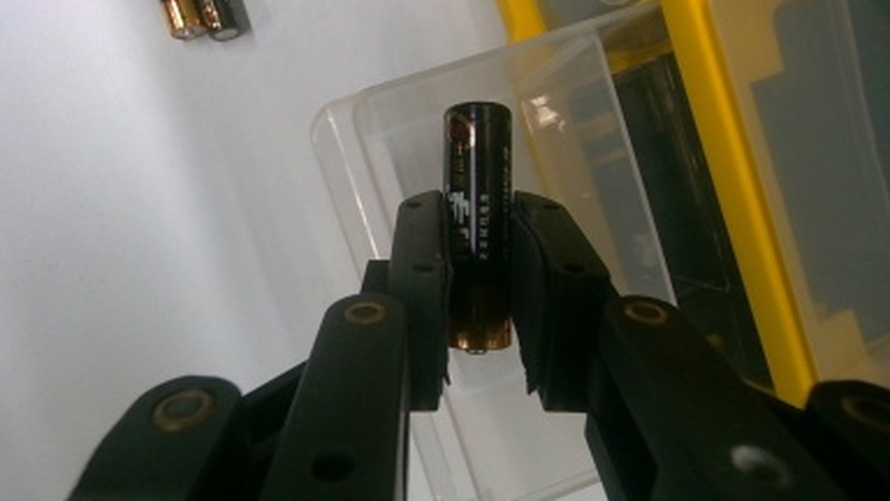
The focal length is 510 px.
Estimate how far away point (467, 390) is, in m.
0.24
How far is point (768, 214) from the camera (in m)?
0.12
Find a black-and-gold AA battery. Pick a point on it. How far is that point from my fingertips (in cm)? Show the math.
Where the fingertips would meet: pixel (477, 252), depth ≈ 11.2 cm
Black-and-gold AA battery: pixel (476, 121), depth ≈ 9.8 cm
Ahead = object depth - fingertip depth = 9.8 - 11.2 = -1.4 cm
Right of the fingertips ≈ -0.1 cm
Down from the fingertips ≈ -2.6 cm
Distance = sqrt(ahead^2 + right^2 + down^2) = sqrt((-1.4)^2 + (-0.1)^2 + (-2.6)^2) = 3.0 cm
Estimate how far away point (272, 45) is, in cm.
21.9
